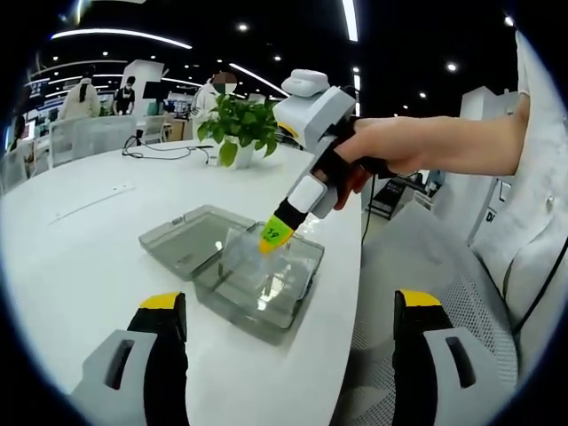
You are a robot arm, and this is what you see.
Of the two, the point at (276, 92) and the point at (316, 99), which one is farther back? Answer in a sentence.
Of the point at (276, 92) and the point at (316, 99), the more distant from the viewpoint is the point at (276, 92).
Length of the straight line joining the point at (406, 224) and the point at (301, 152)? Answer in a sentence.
The segment joining the point at (406, 224) and the point at (301, 152) has a length of 1486 mm.
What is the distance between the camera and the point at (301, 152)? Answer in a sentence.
The scene depth at the point at (301, 152) is 1678 mm.
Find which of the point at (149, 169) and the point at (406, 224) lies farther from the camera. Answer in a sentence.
From the camera's viewpoint, the farther of the point at (149, 169) and the point at (406, 224) is the point at (149, 169).
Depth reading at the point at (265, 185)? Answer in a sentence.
In this image, the depth of the point at (265, 185) is roughly 606 mm.
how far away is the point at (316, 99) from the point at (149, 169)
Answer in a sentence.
The distance from the point at (149, 169) to the point at (316, 99) is 616 mm.
